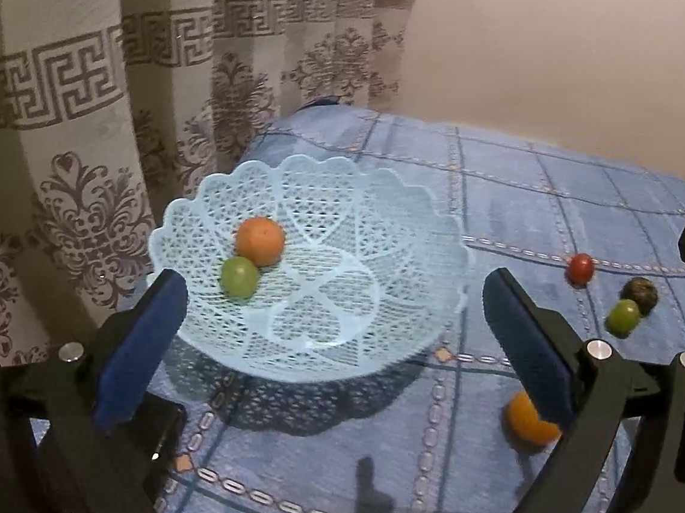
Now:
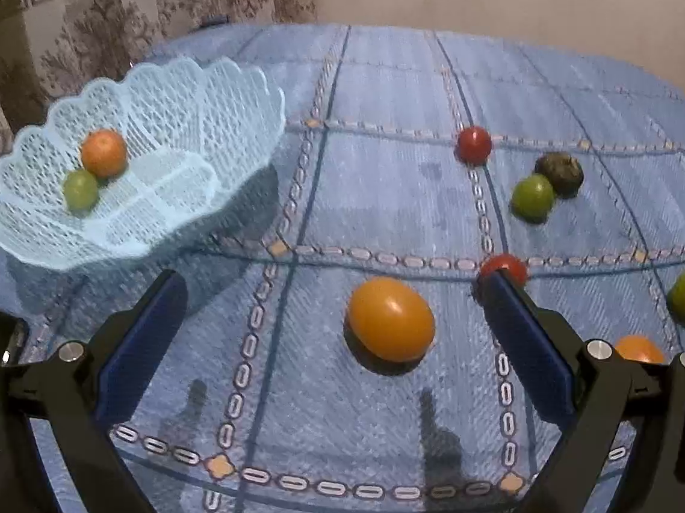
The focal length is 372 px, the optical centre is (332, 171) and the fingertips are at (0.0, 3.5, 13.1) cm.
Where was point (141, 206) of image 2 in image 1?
[308, 303]
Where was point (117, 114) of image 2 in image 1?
[267, 200]
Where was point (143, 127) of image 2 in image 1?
[294, 217]
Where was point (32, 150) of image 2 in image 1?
[181, 224]
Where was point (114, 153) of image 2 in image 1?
[276, 244]
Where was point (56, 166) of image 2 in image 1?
[205, 244]
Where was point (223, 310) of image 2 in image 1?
[406, 408]
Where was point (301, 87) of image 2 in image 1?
[435, 196]
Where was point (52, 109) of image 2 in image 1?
[201, 183]
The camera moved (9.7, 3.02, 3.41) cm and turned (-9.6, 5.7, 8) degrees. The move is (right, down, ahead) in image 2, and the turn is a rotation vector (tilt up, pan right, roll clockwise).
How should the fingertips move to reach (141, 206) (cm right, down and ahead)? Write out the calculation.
Same point in image 1: (308, 303)
Lens distortion: too large to triangulate
Estimated depth ~ 22.7 cm
Right of the camera ~ -13.0 cm
Down from the camera ~ 2.4 cm
Offset = (right, down, depth) - fingertips = (-13.0, 2.4, 22.7) - (0.0, 3.5, 13.1) = (-13.0, -1.1, 9.6) cm
Would closing now pinch that exact spot? no
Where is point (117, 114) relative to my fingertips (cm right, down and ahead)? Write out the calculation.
Same point in image 1: (267, 200)
Lens distortion: too large to triangulate
Estimated depth ~ 27.5 cm
Right of the camera ~ -18.3 cm
Down from the camera ~ -4.8 cm
Offset = (right, down, depth) - fingertips = (-18.3, -4.8, 27.5) - (0.0, 3.5, 13.1) = (-18.3, -8.3, 14.4) cm
Would closing now pinch that exact spot? no
